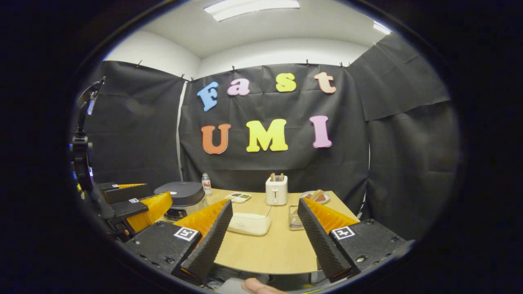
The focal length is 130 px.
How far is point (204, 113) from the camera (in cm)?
125.2
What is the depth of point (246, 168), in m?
1.13
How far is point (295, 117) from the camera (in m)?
1.09
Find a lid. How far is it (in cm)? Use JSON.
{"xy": [182, 199], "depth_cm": 36.4}
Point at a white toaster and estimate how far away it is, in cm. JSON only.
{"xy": [275, 187], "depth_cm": 74.6}
